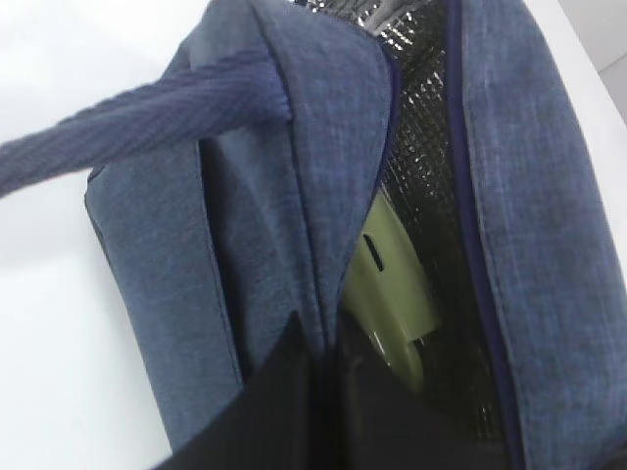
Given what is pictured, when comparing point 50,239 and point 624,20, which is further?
point 624,20

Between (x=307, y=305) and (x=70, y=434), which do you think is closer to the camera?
(x=307, y=305)

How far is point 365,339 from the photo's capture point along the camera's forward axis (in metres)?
0.100

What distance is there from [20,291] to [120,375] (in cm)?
5.9

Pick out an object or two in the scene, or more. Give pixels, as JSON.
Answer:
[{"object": "bag handle", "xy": [127, 127]}]

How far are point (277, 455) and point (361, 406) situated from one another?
0.018 m

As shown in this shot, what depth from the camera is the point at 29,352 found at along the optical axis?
0.212 metres

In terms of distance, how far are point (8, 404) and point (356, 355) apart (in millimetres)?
181

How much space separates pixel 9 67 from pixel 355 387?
25.6cm

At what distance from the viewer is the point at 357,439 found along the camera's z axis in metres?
0.068

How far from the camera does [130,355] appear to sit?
0.754 feet

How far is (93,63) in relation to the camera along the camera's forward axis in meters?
0.271

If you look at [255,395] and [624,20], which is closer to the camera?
[255,395]

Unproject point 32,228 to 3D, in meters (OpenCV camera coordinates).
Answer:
(-0.132, 0.005, 0.229)

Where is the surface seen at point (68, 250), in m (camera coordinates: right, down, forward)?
(-0.118, 0.015, 0.233)

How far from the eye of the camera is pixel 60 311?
0.223m

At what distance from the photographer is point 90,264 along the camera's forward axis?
0.236m

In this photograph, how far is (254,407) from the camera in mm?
76
